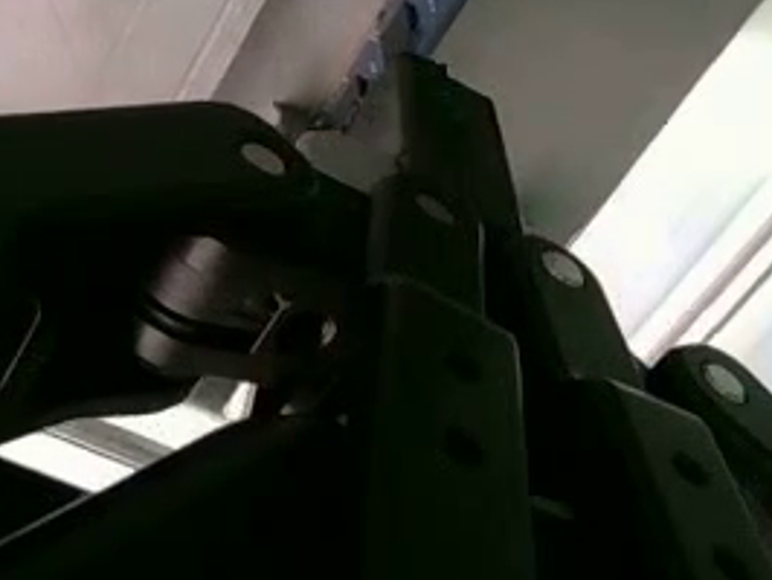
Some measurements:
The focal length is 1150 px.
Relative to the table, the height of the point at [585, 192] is zero centimetres.
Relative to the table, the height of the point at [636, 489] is eleven centimetres.
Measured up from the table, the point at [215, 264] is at nine centimetres.
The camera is eighteen centimetres above the table.
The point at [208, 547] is thirteen centimetres above the table.
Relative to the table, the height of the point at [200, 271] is nine centimetres.
